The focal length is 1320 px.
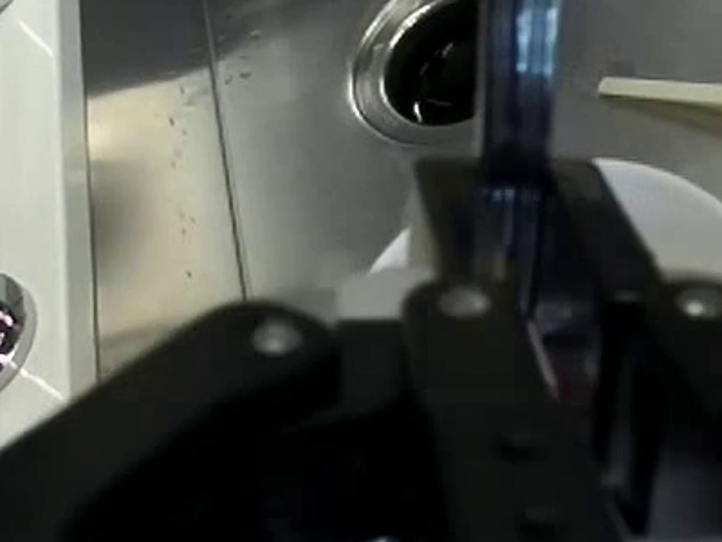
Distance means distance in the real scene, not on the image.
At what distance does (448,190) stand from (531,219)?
0.014 metres

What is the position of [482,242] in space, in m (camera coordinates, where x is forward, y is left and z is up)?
(0.145, -0.013, 0.003)

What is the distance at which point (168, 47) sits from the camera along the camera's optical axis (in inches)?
30.21

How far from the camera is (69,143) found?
0.532 meters

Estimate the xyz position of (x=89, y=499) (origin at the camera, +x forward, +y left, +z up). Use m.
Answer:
(0.099, 0.020, -0.017)

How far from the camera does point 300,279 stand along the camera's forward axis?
661mm

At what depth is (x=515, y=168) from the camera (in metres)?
0.164

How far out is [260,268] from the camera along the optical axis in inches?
26.56

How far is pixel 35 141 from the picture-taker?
0.533 meters

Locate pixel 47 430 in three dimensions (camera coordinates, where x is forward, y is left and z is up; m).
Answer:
(0.107, 0.025, -0.013)

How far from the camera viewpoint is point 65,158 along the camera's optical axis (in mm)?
526

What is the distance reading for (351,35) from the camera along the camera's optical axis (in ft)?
2.409

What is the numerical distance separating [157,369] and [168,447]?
12 mm

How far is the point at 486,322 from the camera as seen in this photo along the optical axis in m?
0.127
